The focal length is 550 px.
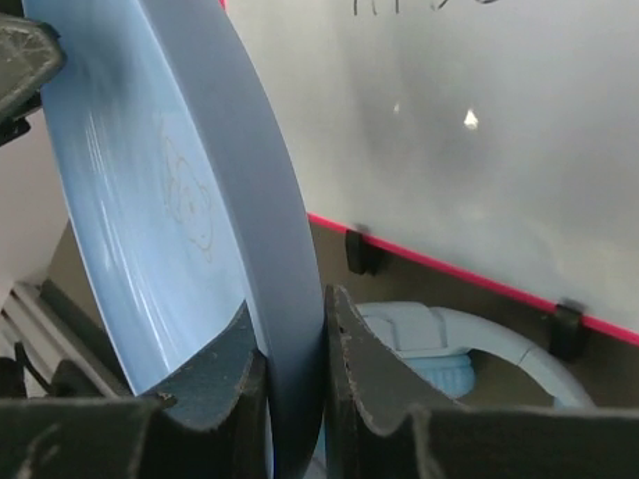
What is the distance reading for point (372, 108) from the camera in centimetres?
32.3

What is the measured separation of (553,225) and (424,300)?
0.112 meters

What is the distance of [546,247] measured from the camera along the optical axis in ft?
0.901

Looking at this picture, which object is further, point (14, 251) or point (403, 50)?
point (14, 251)

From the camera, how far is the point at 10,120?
23.8cm

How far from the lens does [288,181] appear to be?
102mm

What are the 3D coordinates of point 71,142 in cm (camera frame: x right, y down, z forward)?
(-10.9, -4.3, 23.7)

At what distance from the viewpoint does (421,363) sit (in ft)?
0.904

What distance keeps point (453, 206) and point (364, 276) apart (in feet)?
0.338

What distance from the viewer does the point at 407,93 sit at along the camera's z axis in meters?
0.301

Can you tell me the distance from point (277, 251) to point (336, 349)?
0.021 m

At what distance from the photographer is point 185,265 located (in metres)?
0.197

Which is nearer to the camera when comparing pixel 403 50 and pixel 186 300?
pixel 186 300

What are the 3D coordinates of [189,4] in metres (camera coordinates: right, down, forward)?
(-0.024, -0.043, 0.099)

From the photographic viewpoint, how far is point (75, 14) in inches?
7.52

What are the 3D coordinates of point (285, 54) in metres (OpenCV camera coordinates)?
(-0.023, -0.124, 0.361)

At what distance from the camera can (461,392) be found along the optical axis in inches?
11.42

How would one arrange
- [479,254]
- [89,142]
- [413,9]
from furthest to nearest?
[479,254] > [413,9] > [89,142]

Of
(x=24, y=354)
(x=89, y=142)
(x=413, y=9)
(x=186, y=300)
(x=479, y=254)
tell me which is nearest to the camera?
(x=186, y=300)

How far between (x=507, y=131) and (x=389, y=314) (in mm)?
110

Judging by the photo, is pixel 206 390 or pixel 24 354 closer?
pixel 206 390

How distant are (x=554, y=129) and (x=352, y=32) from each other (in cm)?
13.0

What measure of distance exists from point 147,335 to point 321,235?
0.210 metres
